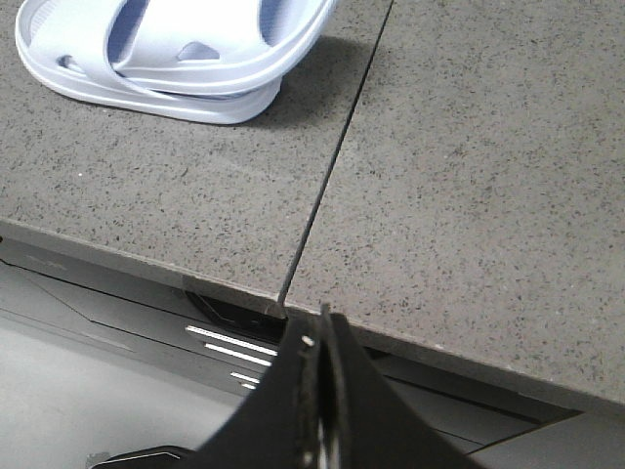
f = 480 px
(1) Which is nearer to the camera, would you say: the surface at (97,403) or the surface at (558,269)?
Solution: surface at (558,269)
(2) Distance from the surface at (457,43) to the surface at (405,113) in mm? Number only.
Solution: 90
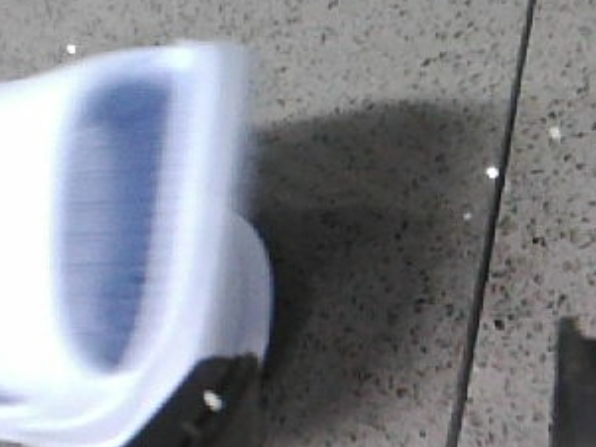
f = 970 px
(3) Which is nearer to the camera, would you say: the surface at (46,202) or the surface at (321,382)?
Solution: surface at (46,202)
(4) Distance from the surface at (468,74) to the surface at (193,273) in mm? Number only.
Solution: 122
